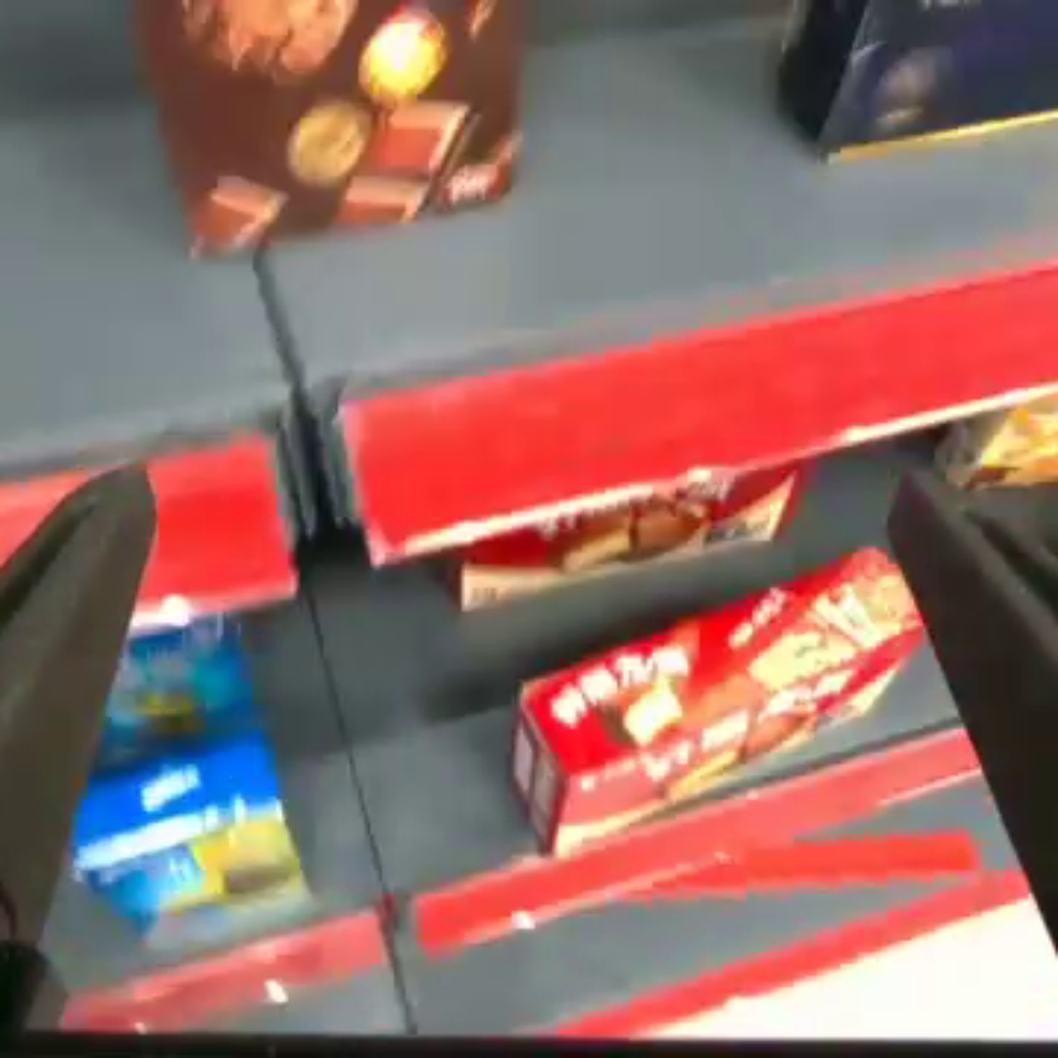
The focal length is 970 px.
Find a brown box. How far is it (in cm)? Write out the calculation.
Position in the image: (336, 101)
Endpoints: (163, 126), (515, 126)
Span in the image = 515 - 163 = 352 px
Actual span ≈ 8.9 cm
Distance = focal length * actual span / span in the image = 970 * 8.9 / 352 = 24.5 cm
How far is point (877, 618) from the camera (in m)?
0.549
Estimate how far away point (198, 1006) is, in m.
0.572
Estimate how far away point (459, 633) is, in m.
0.669
